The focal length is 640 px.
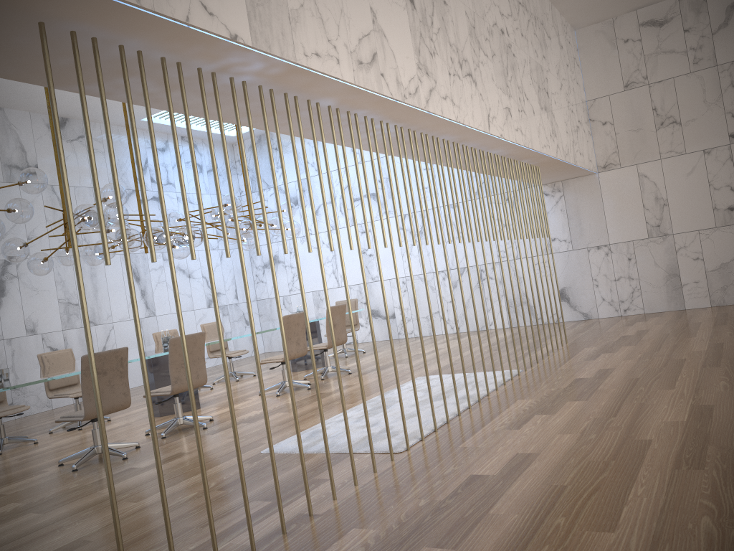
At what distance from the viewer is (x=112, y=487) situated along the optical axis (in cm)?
250

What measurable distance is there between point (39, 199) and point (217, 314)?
909cm

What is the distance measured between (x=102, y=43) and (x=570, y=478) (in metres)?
3.23

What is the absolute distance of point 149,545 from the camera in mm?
3462

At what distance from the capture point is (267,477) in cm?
443

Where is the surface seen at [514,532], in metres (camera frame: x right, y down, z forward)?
(0.67, 1.17, 2.89)

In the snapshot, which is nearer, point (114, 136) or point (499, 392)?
point (499, 392)

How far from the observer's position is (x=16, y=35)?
8.90 ft

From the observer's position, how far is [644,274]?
1069cm

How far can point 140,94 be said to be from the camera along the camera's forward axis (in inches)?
144

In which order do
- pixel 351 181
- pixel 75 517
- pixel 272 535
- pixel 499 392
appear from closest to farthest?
pixel 272 535 → pixel 75 517 → pixel 499 392 → pixel 351 181

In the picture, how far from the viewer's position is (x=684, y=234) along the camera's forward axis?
10346 mm

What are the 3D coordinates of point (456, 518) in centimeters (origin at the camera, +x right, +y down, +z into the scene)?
(45, 121, 317)

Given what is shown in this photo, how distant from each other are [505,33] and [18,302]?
8.36 m

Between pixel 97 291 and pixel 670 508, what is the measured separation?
1058 centimetres

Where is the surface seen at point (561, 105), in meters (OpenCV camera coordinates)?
(2.83, -2.48, 9.24)

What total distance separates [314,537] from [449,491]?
82 cm

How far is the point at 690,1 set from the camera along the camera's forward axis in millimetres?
10076

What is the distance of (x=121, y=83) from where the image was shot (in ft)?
11.3

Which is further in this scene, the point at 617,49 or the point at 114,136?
the point at 114,136

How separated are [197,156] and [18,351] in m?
5.79

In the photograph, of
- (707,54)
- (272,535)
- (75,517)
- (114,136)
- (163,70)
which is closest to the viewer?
(163,70)

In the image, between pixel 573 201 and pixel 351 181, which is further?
pixel 351 181
